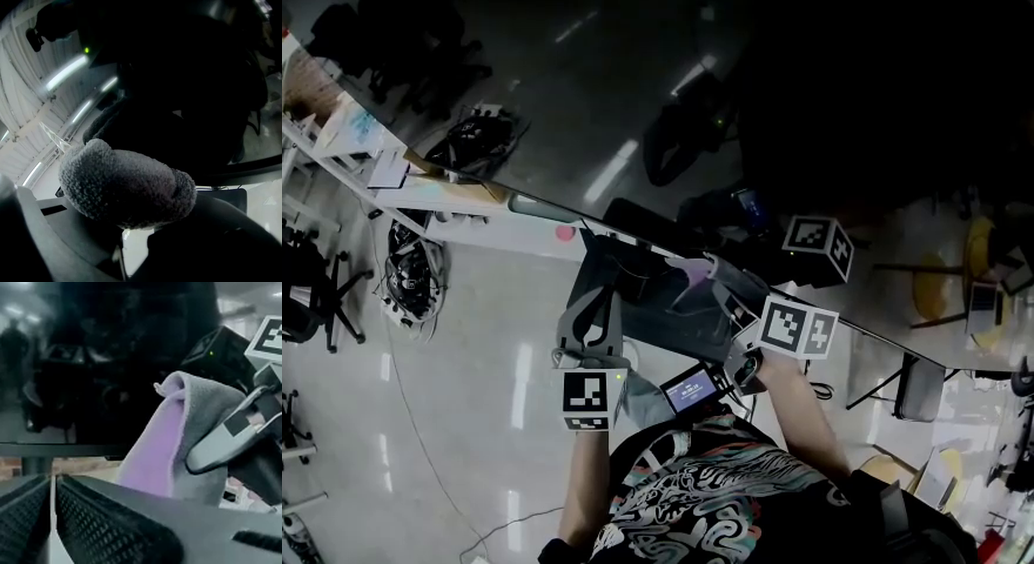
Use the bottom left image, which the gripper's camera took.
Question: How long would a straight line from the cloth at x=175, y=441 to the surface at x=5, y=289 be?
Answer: Around 227 millimeters, point to point.

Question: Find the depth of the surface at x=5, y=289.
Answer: Around 139 millimeters.

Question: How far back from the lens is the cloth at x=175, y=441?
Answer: That's 199 millimeters.

